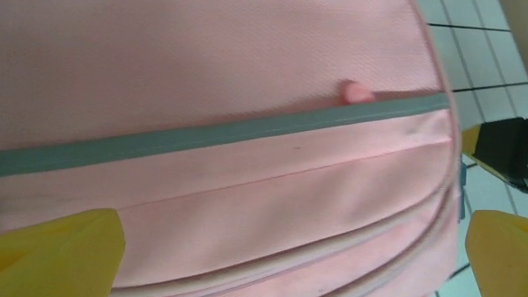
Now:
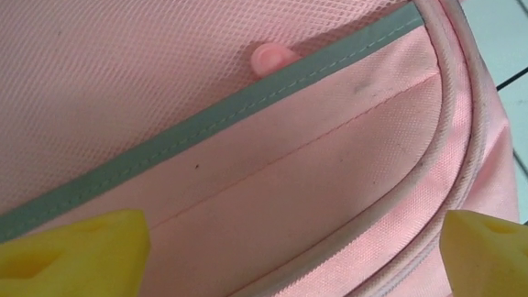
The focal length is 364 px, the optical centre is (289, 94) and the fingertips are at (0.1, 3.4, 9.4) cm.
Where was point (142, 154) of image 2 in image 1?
[265, 125]
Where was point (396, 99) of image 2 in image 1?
[427, 147]
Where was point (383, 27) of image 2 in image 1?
[427, 101]
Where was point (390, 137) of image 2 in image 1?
[420, 169]
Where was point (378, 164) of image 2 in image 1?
[410, 184]
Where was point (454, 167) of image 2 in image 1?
[434, 209]
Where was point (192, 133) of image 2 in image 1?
[300, 123]
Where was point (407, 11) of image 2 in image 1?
[441, 97]
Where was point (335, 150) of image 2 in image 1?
[386, 166]
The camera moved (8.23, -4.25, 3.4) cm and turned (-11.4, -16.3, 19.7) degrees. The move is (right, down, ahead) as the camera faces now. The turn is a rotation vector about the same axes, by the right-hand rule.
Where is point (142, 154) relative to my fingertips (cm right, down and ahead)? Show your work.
Same point in image 1: (265, 125)
Lens distortion: small
Without the rotation = (265, 125) rotated by (11.4, 16.3, -19.7) degrees = (368, 41)
Disparity in x = 368 − 142 = 226 px
Pixels from centre = 368 − 289 = 79 px
Depth = (focal length × move right − pixels from centre × move ahead) / disparity = (364 × 8.23 − 79 × 3.4) / 226 = (2995.72 − 268.6) / 226 = 2727.12 / 226 = 12.1 cm
Right of the camera = (x − centre x) × depth / focal length = (142 − 289) × 12.1 / 364 = -4.9 cm
Down from the camera = (y − centre y) × depth / focal length = (154 − 94) × 12.1 / 364 = 2.0 cm
Offset = (right, down, depth) − fingertips = (-4.9, 2.0, 12.1) − (0.1, 3.4, 9.4) = (-5.0, -1.4, 2.7) cm
If I closed now, would that point be between the fingertips? no
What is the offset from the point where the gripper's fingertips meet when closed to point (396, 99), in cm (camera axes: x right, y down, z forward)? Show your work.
Same point in image 1: (427, 147)
Lens distortion: small
Without the rotation = (427, 147) rotated by (11.4, 16.3, -19.7) degrees = (562, 0)
Disparity in x = 562 − 396 = 166 px
Pixels from centre = 562 − 289 = 273 px
Depth = (focal length × move right − pixels from centre × move ahead) / disparity = (364 × 8.23 − 273 × 3.4) / 166 = (2995.72 − 928.2) / 166 = 2067.52 / 166 = 12.5 cm
Right of the camera = (x − centre x) × depth / focal length = (396 − 289) × 12.5 / 364 = 3.7 cm
Down from the camera = (y − centre y) × depth / focal length = (99 − 94) × 12.5 / 364 = 0.2 cm
Offset = (right, down, depth) − fingertips = (3.7, 0.2, 12.5) − (0.1, 3.4, 9.4) = (3.6, -3.2, 3.1) cm
If I closed now, would that point be between the fingertips? no
